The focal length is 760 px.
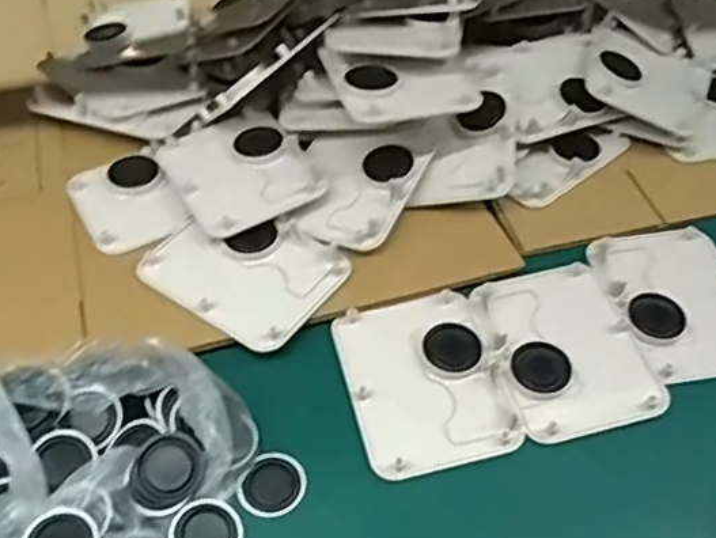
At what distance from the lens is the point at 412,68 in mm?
575

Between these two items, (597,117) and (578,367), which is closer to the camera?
(578,367)

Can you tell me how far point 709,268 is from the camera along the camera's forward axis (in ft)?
1.807

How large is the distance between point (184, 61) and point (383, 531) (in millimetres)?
454

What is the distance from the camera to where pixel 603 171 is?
0.608 meters

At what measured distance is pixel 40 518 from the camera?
1.327 feet

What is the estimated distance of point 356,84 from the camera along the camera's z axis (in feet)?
1.814

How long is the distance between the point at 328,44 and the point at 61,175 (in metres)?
0.230

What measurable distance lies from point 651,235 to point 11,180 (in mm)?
491

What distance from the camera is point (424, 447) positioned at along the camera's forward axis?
17.96 inches

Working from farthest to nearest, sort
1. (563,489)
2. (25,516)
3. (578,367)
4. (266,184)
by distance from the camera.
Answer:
(266,184) > (578,367) > (563,489) > (25,516)

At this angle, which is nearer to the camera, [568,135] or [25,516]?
[25,516]

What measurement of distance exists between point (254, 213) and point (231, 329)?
3.67 inches

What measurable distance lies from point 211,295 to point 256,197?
0.086 metres

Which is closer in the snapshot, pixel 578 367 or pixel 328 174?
pixel 578 367

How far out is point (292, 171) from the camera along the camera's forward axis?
574 mm

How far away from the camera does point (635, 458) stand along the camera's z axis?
1.504ft

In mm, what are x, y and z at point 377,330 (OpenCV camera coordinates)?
(13, 42, 512)

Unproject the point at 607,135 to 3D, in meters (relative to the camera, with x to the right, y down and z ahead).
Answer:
(0.207, -0.111, 0.630)

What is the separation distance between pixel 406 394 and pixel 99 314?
0.212 metres

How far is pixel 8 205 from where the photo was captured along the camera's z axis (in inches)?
23.06

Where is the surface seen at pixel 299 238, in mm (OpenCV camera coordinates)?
(-41, -22, 546)

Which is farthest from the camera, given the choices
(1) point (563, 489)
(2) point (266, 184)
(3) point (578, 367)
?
(2) point (266, 184)
